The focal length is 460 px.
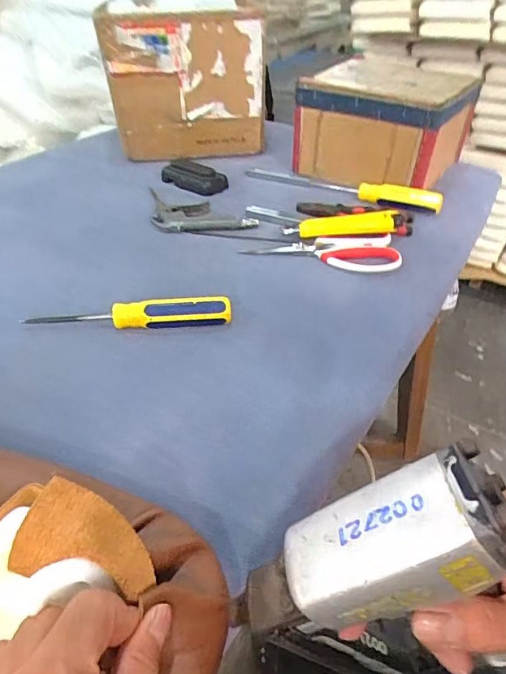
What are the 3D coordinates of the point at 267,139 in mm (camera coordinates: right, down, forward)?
(26, -352, 867)

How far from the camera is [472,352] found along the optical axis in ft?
5.152

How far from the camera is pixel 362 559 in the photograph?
0.173 metres

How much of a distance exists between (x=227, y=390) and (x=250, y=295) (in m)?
0.150

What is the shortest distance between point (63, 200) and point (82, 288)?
0.236m

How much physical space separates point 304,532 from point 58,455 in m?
0.222

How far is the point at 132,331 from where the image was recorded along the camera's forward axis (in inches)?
17.89

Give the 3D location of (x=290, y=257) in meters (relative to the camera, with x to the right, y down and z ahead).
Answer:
(0.045, -0.095, 0.573)

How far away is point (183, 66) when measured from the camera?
2.482 feet

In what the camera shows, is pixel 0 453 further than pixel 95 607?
Yes

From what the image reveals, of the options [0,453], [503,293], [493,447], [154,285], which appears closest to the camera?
[0,453]

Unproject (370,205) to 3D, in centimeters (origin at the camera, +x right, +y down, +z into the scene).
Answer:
(16.9, -18.6, 68.3)

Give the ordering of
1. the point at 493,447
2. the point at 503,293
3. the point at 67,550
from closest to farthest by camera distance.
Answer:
1. the point at 67,550
2. the point at 493,447
3. the point at 503,293

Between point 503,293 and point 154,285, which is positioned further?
point 503,293

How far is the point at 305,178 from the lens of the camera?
74.3cm

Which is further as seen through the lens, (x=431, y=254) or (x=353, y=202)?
(x=353, y=202)

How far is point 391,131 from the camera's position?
64.9 centimetres

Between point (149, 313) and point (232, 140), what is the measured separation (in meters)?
0.496

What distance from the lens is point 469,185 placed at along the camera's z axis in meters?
0.739

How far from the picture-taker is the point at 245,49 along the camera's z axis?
2.480 ft

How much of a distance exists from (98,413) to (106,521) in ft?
0.600

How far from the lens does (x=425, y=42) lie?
1.374 meters

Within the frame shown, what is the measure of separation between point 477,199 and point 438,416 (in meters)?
0.824
